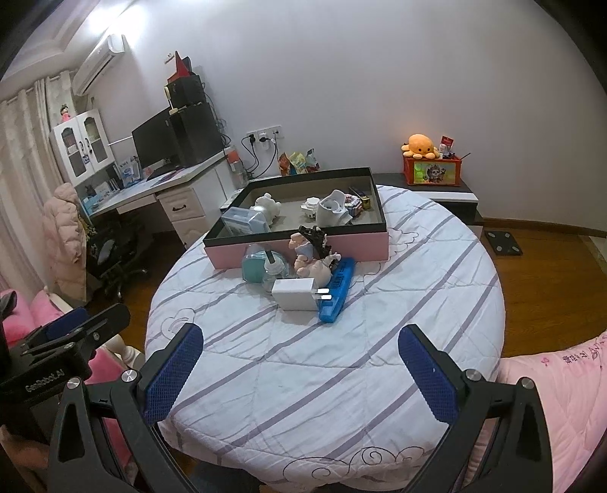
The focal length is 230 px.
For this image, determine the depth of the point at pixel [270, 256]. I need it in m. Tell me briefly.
About 0.282 m from the camera.

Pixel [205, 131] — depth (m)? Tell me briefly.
Looks like 1.229 m.

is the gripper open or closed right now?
it's open

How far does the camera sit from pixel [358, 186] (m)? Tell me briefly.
About 0.480 m from the camera.

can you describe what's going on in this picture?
a robot gripper is held over a white striped surface in a room, with a pink and black box of small items and a few loose objects in front of it.

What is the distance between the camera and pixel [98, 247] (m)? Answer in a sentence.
That's 1.417 m.

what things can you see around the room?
there's a bed with a striped cover, a box of small items, a white charger-like block, a blue object, a desk with a monitor, a white cabinet, an air conditioner and an orange plush toy.

